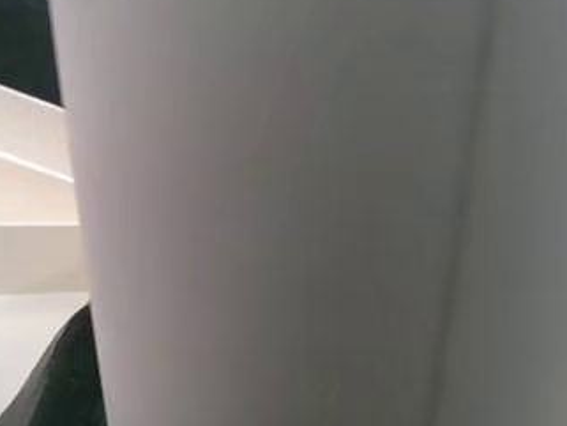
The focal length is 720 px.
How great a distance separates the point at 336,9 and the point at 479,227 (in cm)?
1.8

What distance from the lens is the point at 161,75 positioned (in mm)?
49

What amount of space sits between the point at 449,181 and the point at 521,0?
1.2cm

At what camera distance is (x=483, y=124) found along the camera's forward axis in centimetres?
4.7

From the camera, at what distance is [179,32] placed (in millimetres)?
47

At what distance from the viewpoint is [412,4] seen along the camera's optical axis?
44 millimetres

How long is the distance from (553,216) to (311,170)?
17 millimetres

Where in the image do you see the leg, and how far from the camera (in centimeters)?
(350,230), 5.0 centimeters

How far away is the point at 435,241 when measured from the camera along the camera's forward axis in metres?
0.05

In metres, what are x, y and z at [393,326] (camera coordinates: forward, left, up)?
(0.053, -0.008, -0.008)

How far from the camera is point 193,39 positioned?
0.05m

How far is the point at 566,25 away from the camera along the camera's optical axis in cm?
4.5

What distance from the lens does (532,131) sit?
48mm

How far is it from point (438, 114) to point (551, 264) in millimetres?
15

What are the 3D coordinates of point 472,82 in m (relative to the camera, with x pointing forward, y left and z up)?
(0.046, -0.012, 0.008)
